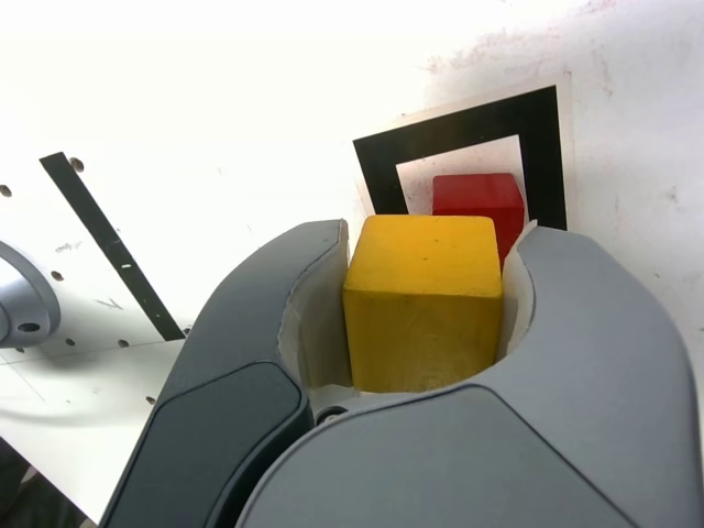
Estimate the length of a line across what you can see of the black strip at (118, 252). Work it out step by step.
Actual span ≈ 14.9 cm
Endpoints: (51, 155), (178, 339)
Span in pixels = sqrt((178 - 51)^2 + (339 - 155)^2) = 224 px
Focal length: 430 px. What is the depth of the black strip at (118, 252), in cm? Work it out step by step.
Distance from the camera = focal length * actual span / span in pixels = 430 * 14.9 / 224 = 28.6 cm
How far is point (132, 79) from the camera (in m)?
0.224
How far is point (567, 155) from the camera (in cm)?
20.8
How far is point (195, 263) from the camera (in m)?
0.284
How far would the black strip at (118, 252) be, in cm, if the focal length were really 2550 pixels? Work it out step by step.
Distance from the camera = focal length * actual span / span in pixels = 2550 * 14.9 / 224 = 169.6 cm
